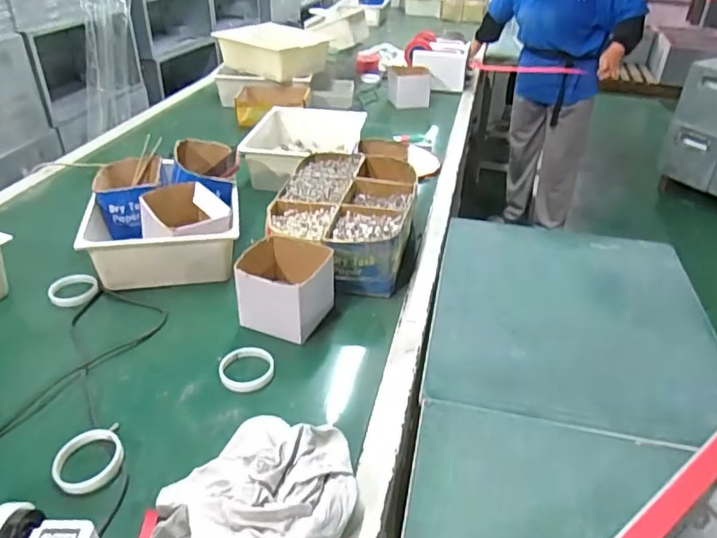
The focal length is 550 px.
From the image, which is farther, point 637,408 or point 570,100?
point 570,100

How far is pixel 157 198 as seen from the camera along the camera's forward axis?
107.8 centimetres

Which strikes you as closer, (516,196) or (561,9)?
(561,9)

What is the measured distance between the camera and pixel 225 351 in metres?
0.893

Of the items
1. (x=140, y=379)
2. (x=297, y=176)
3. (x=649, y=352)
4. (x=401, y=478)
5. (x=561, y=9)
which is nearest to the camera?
(x=401, y=478)

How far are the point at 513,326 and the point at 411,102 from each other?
1.243m

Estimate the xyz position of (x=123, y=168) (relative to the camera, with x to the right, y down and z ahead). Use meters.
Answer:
(-0.516, -0.221, 1.204)

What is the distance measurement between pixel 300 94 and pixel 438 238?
95.3 centimetres

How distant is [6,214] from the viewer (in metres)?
1.267

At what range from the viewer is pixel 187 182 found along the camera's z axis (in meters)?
1.119

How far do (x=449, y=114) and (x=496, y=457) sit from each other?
5.023 ft

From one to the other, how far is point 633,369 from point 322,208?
626mm

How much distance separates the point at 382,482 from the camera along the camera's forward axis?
0.701 metres

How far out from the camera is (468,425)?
793 mm

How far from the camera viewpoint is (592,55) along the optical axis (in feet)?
7.055

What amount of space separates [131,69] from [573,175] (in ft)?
6.153

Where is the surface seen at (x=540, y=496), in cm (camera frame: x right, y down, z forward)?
(22.9, 28.7, 70.1)

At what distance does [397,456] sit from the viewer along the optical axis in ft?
2.429

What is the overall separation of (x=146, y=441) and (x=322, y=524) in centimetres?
29.4

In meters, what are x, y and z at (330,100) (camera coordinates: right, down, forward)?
(-0.098, -0.603, 1.956)

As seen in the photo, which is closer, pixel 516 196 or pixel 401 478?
pixel 401 478

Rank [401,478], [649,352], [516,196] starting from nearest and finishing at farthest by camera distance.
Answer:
[401,478] → [649,352] → [516,196]

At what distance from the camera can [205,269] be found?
41.58 inches
